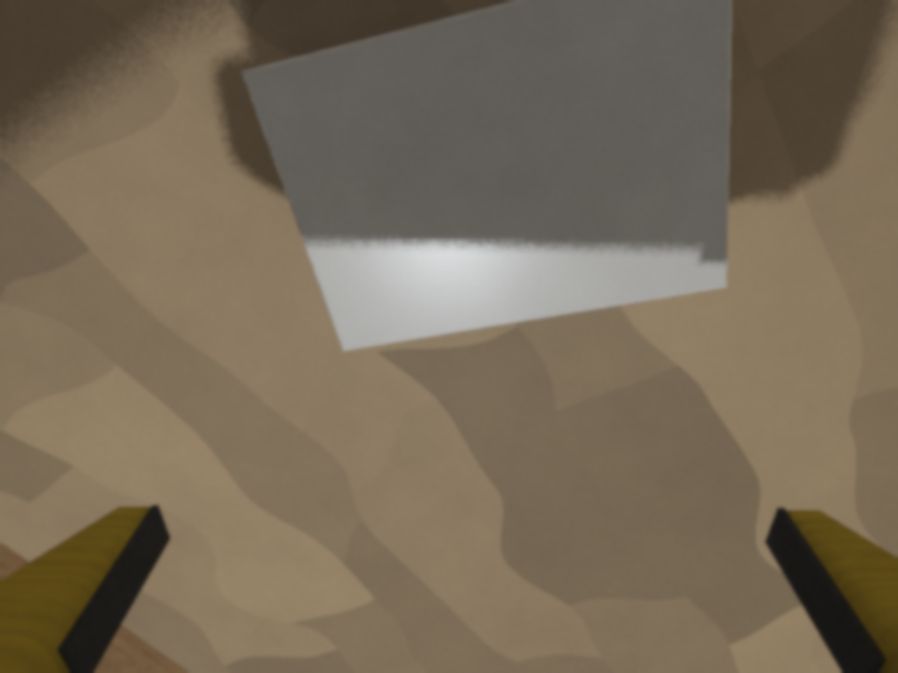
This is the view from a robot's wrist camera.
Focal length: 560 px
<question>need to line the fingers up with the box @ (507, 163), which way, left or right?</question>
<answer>right</answer>
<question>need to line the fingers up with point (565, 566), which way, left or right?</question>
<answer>right</answer>
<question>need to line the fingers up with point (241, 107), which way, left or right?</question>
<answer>left</answer>
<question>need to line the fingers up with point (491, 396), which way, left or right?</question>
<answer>right</answer>
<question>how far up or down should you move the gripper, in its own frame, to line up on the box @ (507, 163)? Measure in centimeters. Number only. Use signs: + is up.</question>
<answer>4.5</answer>
